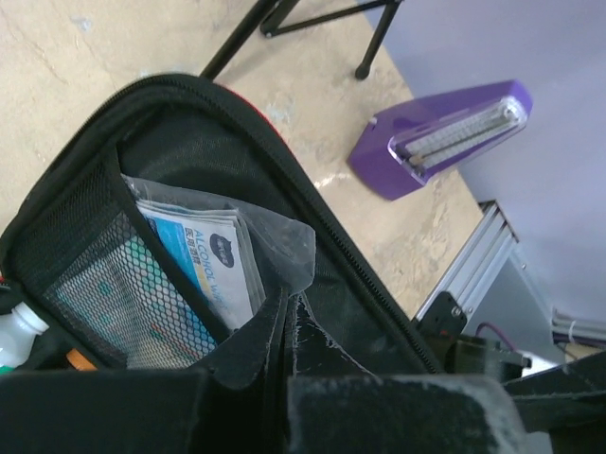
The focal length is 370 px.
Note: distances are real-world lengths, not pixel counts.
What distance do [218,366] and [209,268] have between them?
85 millimetres

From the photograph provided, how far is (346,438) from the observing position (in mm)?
30

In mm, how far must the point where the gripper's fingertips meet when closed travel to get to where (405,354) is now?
59

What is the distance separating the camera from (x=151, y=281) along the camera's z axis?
0.174 meters

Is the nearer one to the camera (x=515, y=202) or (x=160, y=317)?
(x=160, y=317)

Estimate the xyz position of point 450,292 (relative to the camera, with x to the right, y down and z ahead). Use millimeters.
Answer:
(218, 97, 569)

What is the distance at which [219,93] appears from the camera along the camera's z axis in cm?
12.4

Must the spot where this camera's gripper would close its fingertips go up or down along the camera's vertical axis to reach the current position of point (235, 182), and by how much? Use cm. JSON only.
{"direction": "up", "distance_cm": 4.2}

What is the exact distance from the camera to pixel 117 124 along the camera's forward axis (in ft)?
0.465

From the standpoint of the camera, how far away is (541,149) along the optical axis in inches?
20.59

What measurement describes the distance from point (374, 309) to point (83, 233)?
0.473 feet

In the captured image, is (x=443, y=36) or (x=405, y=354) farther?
(x=443, y=36)

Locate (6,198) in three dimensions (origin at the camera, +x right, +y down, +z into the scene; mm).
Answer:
(-261, -28, 315)

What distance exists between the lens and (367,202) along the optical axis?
20.05 inches

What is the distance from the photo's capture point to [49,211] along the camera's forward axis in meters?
0.186

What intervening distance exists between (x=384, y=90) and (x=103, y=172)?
1.524 feet

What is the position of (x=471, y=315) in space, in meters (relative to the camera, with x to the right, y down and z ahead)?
(0.262, 0.138, 0.593)

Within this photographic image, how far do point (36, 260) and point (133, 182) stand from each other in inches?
4.27

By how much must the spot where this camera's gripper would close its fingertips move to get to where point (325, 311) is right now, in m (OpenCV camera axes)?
(0.015, 0.010, 0.009)

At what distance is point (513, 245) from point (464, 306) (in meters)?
0.168

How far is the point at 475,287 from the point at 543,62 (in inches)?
13.32

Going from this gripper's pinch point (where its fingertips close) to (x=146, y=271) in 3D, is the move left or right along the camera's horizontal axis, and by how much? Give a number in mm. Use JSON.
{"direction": "left", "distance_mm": 68}

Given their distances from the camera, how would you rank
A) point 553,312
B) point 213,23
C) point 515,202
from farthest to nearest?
1. point 553,312
2. point 515,202
3. point 213,23

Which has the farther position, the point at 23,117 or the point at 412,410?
the point at 23,117

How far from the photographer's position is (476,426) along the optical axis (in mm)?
31

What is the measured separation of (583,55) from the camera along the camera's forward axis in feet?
1.366

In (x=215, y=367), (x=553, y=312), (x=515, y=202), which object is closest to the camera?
(x=215, y=367)
